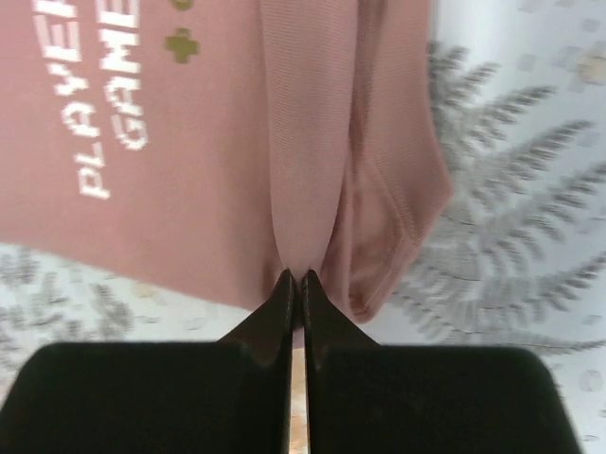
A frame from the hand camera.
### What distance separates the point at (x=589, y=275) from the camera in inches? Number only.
5.6

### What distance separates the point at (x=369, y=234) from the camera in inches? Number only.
6.1

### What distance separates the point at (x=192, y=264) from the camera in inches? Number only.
7.2

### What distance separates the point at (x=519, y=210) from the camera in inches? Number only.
5.6

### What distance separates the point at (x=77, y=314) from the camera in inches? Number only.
8.4

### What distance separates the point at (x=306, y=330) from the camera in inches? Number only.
3.5

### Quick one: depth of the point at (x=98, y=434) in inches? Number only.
1.1

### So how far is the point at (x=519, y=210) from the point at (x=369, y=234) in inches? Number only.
2.3

